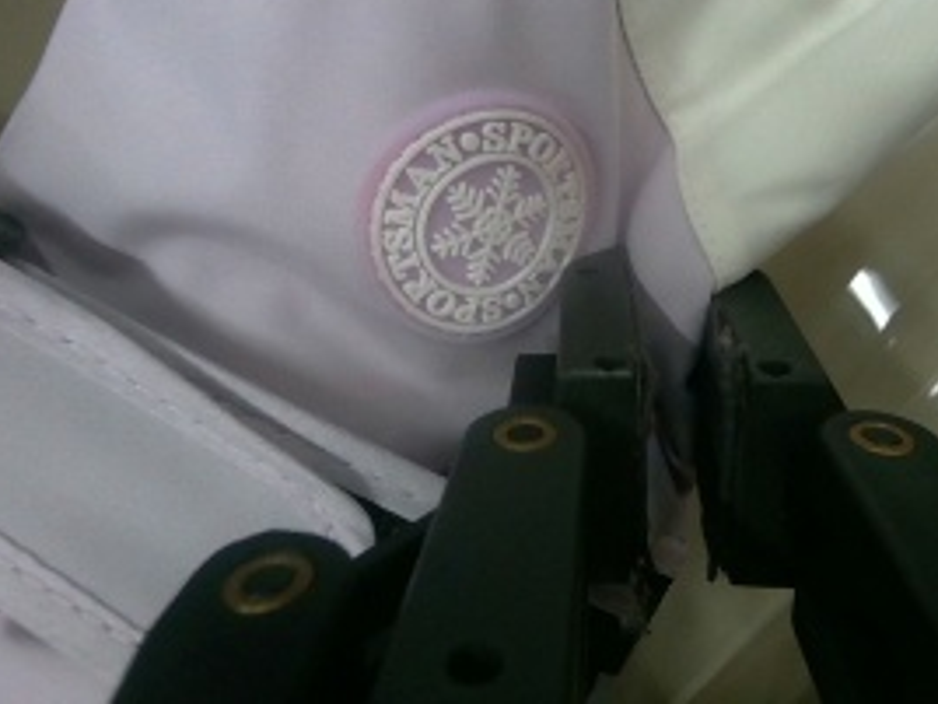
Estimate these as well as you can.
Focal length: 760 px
Question: Planning a pinch grasp on the round snowflake badge located at (484, 190): how wide is it? In cm, please.
Answer: 2.4 centimeters.

Question: Checking: how far is the round snowflake badge located at (484, 190) from my camera right now?
[A] 14.3 centimeters
[B] 9.0 centimeters
Answer: B

